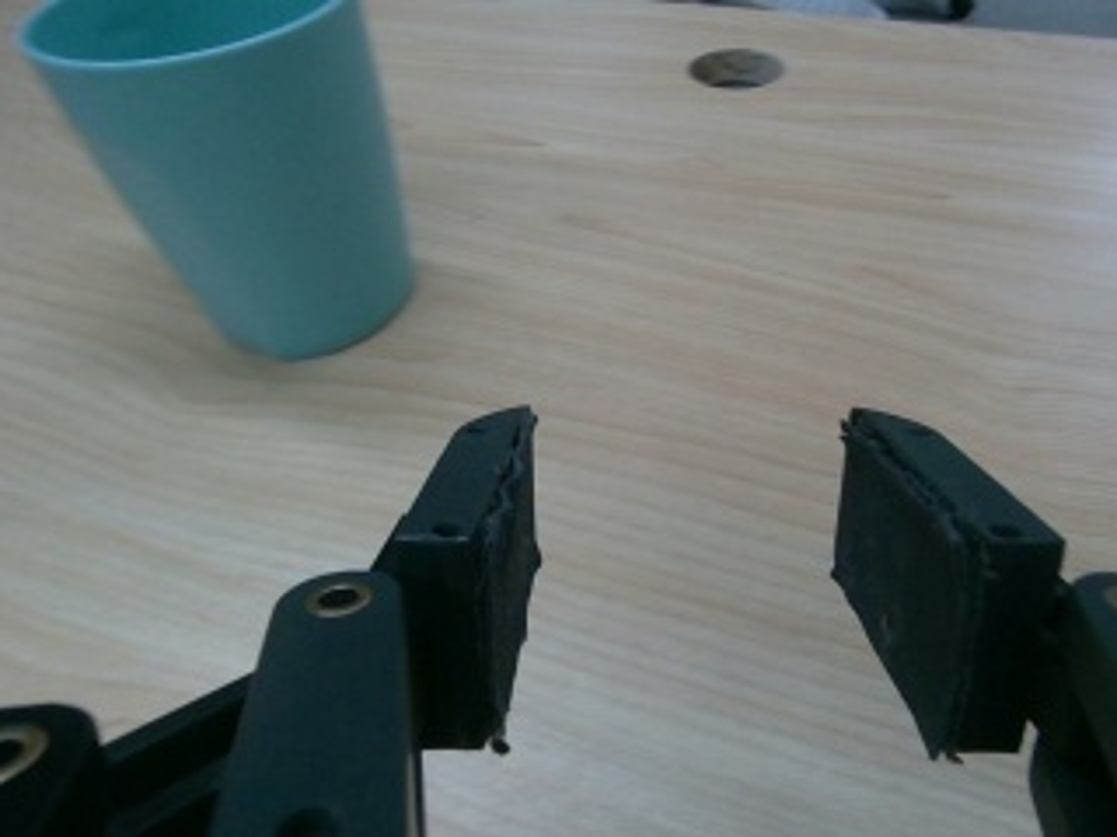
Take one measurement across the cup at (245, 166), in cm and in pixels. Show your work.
True size ≈ 7.4 cm
Opposite edges: (121, 191), (388, 139)
Size in pixels = √((388 - 121)² + (191 - 139)²) = 272 px
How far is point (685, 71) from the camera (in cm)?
39.3
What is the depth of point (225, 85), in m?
0.182
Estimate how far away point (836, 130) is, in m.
0.341
